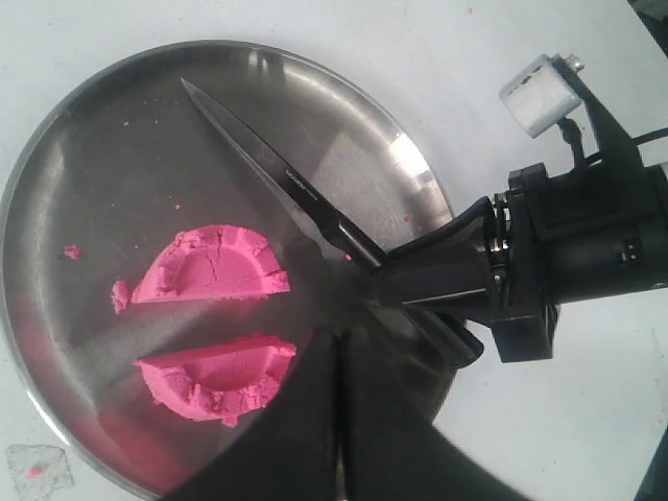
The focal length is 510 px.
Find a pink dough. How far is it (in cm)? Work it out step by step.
Location: (221, 381)
Edge pixels: (155, 399), (285, 372)
Span in the image = √((285 - 155)² + (399 - 372)²) = 133 px
Physical span ≈ 6.0 cm
Depth = focal length × physical span / span in the image = 510 × 6.0 / 133 = 23.0 cm
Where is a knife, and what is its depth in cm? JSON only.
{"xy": [267, 164], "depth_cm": 30.6}
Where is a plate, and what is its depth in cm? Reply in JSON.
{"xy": [123, 169], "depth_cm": 27.2}
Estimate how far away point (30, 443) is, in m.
0.220
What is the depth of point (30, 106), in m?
0.263
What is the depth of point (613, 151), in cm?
21.5
